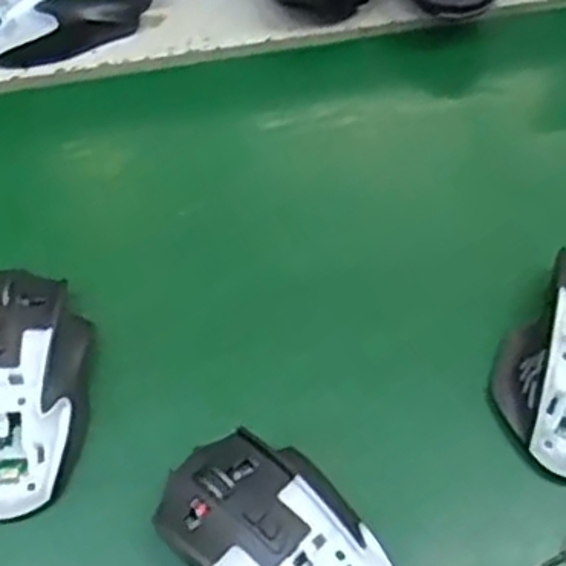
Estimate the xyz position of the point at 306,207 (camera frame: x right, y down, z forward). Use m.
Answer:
(0.018, -0.059, 0.714)

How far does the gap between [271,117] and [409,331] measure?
19.6 centimetres

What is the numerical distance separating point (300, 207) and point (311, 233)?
2.3cm

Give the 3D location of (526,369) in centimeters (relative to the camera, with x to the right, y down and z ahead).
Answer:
(11.3, 4.0, 43.3)

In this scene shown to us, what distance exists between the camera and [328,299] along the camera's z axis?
2.422 feet

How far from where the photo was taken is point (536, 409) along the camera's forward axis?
42.4 centimetres

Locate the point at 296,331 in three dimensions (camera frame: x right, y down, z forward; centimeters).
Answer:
(1.0, 4.0, 75.7)

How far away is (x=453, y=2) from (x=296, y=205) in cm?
23.5

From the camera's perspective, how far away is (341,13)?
1.811 feet

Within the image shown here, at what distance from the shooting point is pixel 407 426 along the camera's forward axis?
743mm

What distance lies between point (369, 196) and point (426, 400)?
16.9 cm

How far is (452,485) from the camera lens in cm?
72.7

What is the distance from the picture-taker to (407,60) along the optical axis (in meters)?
0.610

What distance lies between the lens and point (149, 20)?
1.816 ft

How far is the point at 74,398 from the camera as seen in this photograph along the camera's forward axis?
0.407 meters

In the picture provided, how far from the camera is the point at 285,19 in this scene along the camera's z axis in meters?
0.557
